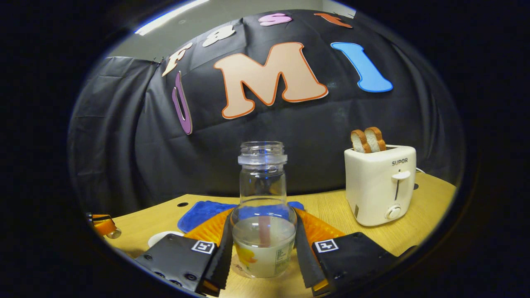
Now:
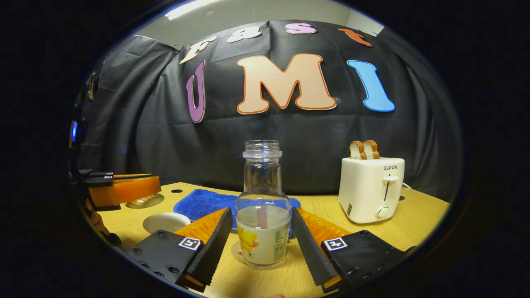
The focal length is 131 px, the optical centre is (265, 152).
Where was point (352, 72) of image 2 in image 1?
[338, 54]
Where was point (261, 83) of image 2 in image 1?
[242, 83]
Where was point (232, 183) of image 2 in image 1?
[234, 189]
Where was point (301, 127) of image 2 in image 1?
[293, 123]
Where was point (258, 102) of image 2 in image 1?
[243, 104]
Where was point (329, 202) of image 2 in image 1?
[337, 199]
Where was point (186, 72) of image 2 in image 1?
[170, 84]
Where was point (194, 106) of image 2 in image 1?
[183, 118]
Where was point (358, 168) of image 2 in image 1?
[363, 164]
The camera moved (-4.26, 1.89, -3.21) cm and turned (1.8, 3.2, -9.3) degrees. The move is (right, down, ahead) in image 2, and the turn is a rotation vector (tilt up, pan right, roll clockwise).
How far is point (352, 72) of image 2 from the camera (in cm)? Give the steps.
Match in image 1: (338, 54)
Lens distortion: too large to triangulate
Estimated depth ≈ 35.5 cm
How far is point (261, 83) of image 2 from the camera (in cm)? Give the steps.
Match in image 1: (242, 83)
Lens distortion: too large to triangulate
Estimated depth ≈ 43.8 cm
